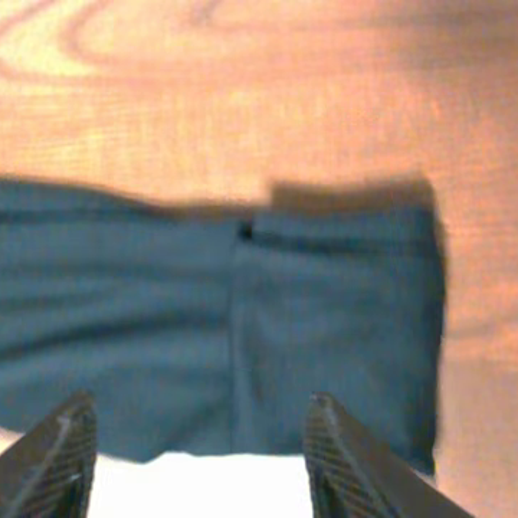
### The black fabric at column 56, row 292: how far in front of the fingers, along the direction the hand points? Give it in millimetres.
I'd say 250 millimetres.

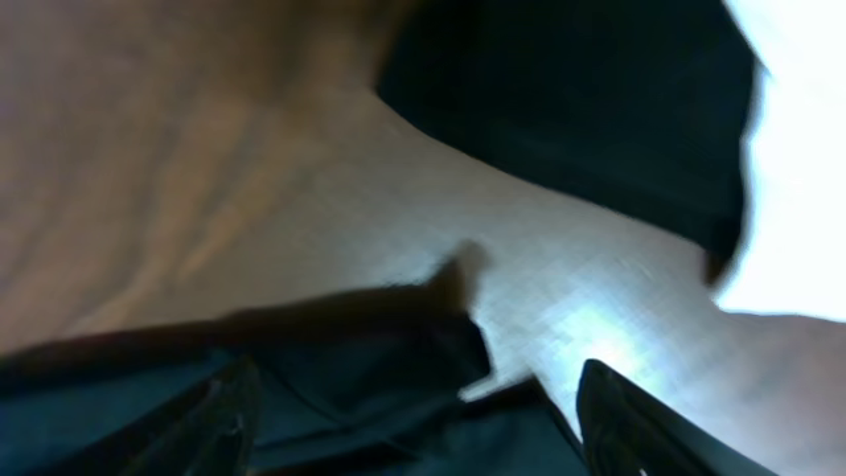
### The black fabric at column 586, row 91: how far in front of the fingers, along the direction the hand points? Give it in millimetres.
I'd say 60 millimetres.

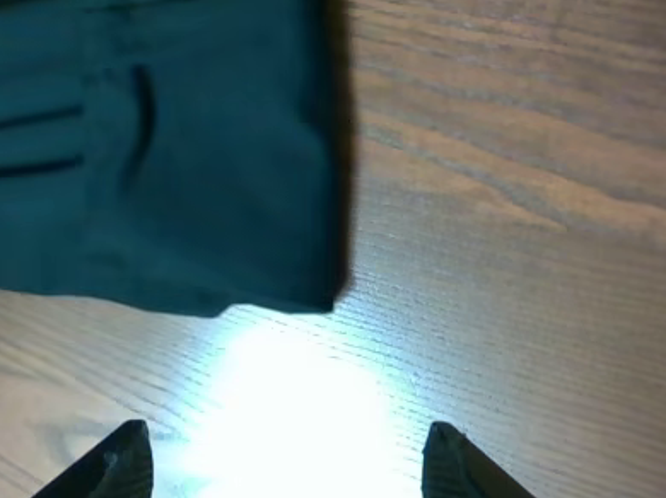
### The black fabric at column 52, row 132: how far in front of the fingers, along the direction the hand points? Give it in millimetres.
I'd say 261 millimetres.

